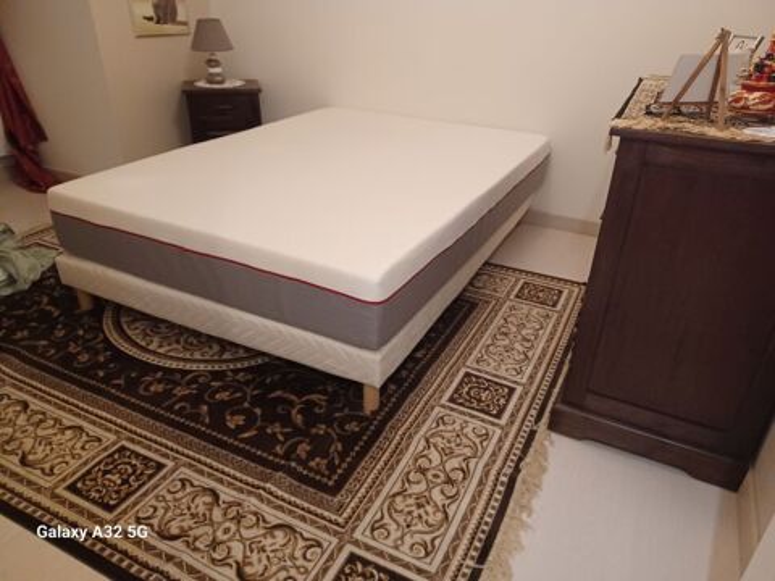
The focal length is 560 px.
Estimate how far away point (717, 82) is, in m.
1.320
